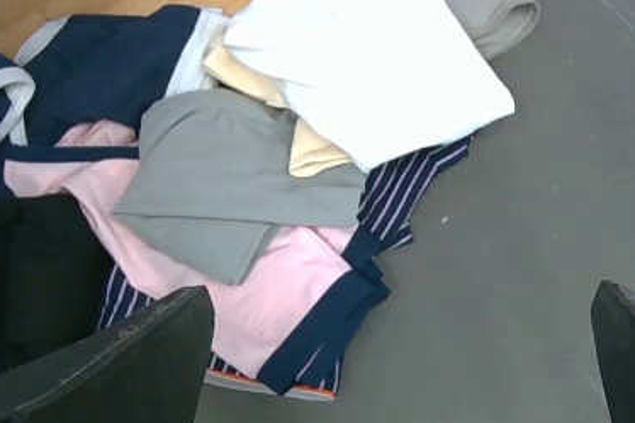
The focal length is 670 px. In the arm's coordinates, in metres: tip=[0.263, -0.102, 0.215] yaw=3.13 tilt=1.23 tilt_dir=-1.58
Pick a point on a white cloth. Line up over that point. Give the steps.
White cloth: pixel (376, 63)
Where the gripper would land: (409, 393)
Offset right in the image ≈ -0.015 m
Offset up in the image ≈ 0.153 m
Image right, in the arm's axes = (cos(yaw), sin(yaw)) = (cos(3.13), sin(3.13)) = (-1.000, 0.012)
Image up, in the arm's axes = (-sin(yaw), cos(yaw)) = (-0.012, -1.000)
Move = offset right × image right + offset up × image up = -0.015 × (-1.000, 0.012) + 0.153 × (-0.012, -1.000) = (0.013, -0.153) m
Target = tip + move = (0.263, -0.102) + (0.013, -0.153) = (0.276, -0.255) m
Distance to move = √(0.013² + (-0.153)²) = 0.154 m
Already lined up (within 0.02 m)? 0.154 ≥ 0.02, so no
